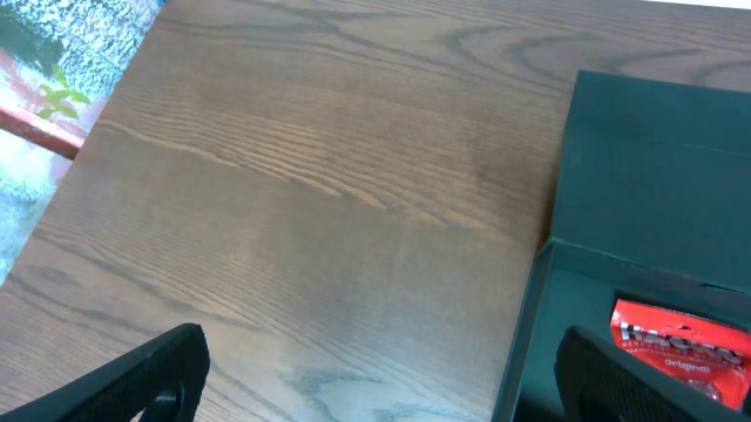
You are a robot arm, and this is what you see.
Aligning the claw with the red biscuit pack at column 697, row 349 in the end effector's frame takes 11.1 in right and 7.2 in down.
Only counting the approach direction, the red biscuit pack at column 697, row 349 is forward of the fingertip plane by 6.8 in.
